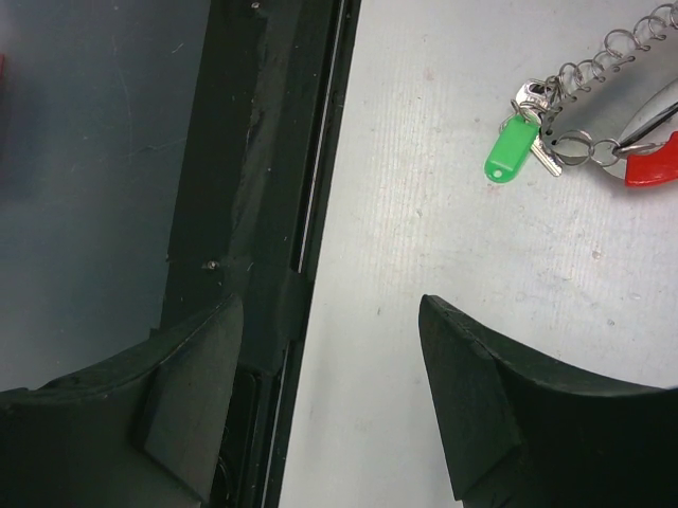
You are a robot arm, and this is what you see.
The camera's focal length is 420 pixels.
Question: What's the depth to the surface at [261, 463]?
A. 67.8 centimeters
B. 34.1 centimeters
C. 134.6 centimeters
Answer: B. 34.1 centimeters

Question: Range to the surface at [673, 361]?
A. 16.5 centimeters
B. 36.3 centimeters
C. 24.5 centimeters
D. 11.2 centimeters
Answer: C. 24.5 centimeters

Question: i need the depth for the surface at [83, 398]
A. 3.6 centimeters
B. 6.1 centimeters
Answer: B. 6.1 centimeters

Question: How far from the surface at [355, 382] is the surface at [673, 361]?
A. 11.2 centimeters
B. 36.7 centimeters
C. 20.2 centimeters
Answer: C. 20.2 centimeters

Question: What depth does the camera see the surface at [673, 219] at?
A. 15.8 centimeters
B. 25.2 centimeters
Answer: B. 25.2 centimeters

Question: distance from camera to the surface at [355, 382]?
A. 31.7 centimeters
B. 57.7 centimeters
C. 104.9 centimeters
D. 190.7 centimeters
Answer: A. 31.7 centimeters

